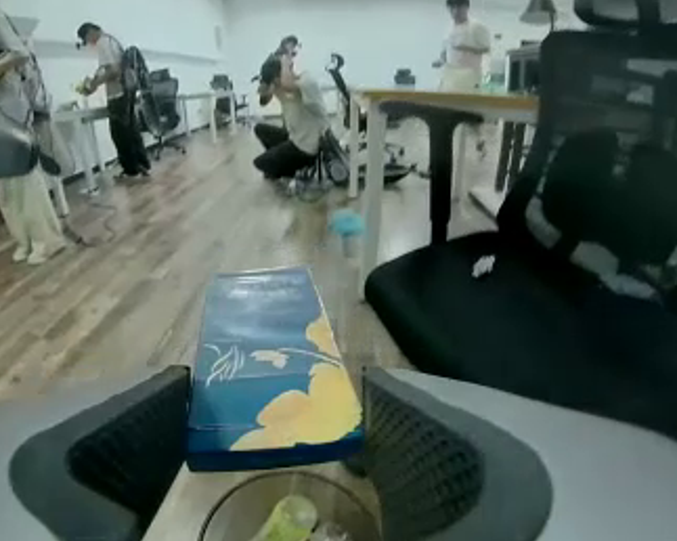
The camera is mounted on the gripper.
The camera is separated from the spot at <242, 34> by 4698 mm.
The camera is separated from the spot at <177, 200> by 2081 mm.
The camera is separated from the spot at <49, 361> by 791 mm.
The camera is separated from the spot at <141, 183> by 2434 mm.
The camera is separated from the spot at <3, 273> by 1124 mm.
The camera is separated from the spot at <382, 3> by 4693 mm.
